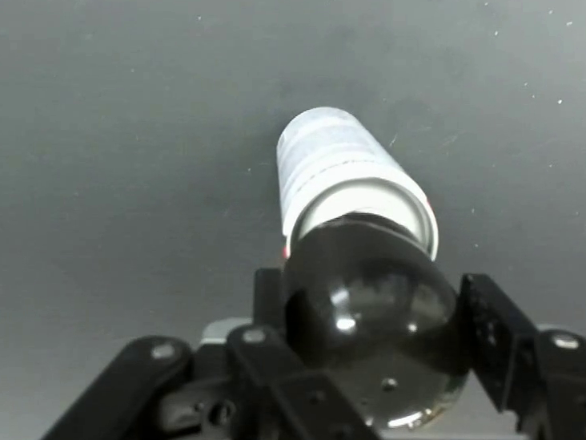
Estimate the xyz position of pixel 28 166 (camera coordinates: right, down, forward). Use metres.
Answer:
(-0.150, -0.030, 0.328)

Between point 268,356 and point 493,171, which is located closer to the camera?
point 268,356

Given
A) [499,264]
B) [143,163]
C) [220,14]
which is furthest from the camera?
[499,264]

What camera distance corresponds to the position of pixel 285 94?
1.058 feet

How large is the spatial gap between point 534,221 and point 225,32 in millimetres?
208

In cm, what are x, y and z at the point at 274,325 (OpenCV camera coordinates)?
(-0.4, 2.4, 13.1)

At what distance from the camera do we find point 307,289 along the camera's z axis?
0.154 m

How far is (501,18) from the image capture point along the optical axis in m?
0.315

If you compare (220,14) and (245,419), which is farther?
(220,14)

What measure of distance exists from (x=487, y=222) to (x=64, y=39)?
258 mm

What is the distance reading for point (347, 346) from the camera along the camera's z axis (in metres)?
0.144

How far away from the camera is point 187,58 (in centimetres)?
31.4

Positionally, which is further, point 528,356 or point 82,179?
point 82,179

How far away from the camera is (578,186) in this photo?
347mm

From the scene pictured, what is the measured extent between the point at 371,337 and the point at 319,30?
21.1cm

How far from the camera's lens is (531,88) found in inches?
12.89

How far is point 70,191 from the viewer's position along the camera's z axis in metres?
0.334

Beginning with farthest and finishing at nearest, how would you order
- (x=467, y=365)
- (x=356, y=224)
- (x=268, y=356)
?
(x=356, y=224)
(x=467, y=365)
(x=268, y=356)

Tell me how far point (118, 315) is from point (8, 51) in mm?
164

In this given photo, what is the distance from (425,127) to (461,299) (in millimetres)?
186

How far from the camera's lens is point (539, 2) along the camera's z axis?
313mm

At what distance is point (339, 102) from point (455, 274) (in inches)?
5.03

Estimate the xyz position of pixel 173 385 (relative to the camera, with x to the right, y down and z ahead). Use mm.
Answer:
(-22, 31, 107)
